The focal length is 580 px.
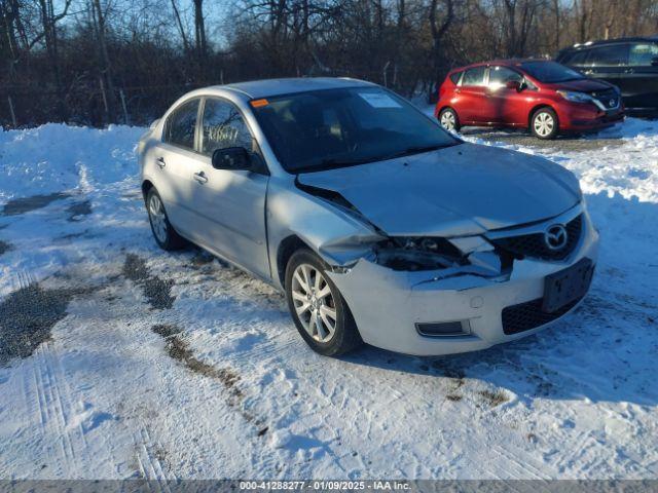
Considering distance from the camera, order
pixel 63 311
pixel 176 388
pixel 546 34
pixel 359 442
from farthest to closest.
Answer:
pixel 546 34
pixel 63 311
pixel 176 388
pixel 359 442

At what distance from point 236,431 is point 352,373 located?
0.80 m

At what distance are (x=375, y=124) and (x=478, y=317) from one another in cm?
201

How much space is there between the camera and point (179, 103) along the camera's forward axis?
5.65 metres

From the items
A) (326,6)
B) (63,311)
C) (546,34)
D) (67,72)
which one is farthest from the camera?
(546,34)

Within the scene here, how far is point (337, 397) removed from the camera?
3.29 m

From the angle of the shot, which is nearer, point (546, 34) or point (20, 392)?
point (20, 392)

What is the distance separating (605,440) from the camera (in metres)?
2.79

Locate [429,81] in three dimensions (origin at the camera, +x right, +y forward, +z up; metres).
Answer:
(4.05, 23.38, 6.67)

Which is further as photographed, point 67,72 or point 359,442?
point 67,72

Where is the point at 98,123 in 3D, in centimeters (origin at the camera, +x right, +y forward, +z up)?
(-720, 1803, 383)

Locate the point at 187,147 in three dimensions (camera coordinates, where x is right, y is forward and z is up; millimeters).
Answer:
(-1276, 5219, 895)

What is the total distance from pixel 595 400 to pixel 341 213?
1713 millimetres

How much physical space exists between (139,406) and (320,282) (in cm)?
128

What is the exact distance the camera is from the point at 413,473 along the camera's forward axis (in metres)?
2.69

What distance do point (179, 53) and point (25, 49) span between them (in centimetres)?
508

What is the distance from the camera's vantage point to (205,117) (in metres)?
5.00

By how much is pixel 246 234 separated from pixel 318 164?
76 cm

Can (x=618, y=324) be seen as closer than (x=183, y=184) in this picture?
Yes

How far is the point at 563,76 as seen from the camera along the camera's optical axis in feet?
37.4

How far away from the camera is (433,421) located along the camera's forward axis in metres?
3.03

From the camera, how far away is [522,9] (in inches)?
1187

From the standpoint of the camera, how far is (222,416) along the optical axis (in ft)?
10.5
